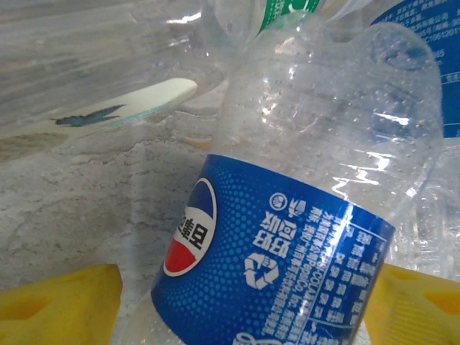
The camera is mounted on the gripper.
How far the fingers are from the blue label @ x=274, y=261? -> Estimated at 35 mm.
